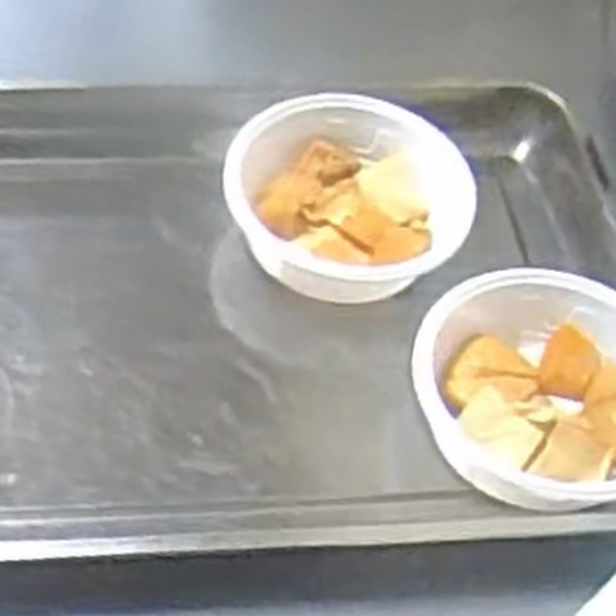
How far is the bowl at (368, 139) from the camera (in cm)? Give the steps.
Opposite edges: (223, 197), (478, 197)
True span ≈ 17.8 cm
Apparent span = 478 - 223 = 255 px
Focal length ≈ 1170 px
Distance from the camera = focal length * true span / apparent span = 1170 * 17.8 / 255 = 81.7 cm
